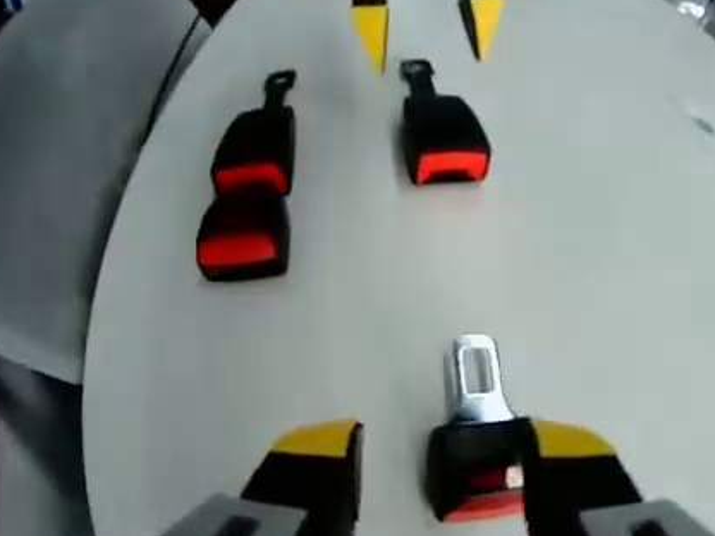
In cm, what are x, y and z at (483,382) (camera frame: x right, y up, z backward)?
(6.0, -5.6, -16.4)

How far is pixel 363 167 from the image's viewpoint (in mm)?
234

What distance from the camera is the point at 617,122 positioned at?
0.254 meters

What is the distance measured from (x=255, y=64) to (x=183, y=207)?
179 mm

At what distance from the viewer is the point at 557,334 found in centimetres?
17.2

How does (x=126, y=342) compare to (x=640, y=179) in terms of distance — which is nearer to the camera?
(x=126, y=342)

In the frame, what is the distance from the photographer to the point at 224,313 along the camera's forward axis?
0.628 feet

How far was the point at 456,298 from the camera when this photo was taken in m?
0.187

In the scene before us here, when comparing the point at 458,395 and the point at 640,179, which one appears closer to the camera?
the point at 458,395

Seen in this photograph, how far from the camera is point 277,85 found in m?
0.282

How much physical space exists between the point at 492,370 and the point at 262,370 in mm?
115

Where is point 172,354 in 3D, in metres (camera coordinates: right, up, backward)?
(-0.105, -0.047, -0.182)

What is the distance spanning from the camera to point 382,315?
0.185m

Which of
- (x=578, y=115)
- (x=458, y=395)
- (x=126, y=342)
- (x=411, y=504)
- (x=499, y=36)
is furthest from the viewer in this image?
(x=499, y=36)

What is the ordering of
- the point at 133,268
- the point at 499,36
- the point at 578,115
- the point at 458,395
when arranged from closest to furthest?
1. the point at 458,395
2. the point at 133,268
3. the point at 578,115
4. the point at 499,36

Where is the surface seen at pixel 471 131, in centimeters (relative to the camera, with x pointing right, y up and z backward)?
(6.8, 8.6, -20.7)

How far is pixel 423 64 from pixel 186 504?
36.7cm

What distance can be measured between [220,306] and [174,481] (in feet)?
0.332

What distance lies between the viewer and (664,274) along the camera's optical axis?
0.594 feet

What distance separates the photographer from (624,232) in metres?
0.198

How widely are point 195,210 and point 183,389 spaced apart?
11.6 cm

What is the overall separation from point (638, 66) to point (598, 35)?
0.081 m
